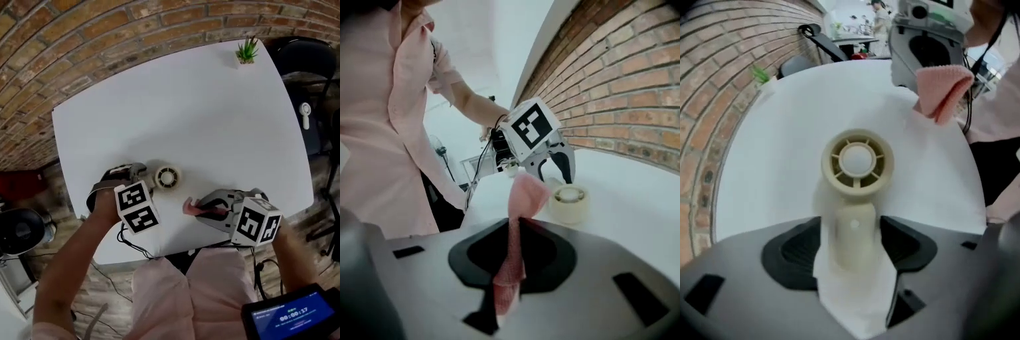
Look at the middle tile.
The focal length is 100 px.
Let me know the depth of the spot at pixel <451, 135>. It's roughly 199.1 centimeters from the lens.
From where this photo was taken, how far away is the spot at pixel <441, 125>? The camera is 190.5 centimeters from the spot at pixel <441, 125>.
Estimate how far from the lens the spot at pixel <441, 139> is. It's about 200.1 centimeters away.
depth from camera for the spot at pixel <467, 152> I'd estimate 211.9 centimeters.
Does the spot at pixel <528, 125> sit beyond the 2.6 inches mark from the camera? yep
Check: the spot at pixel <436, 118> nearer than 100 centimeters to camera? nope
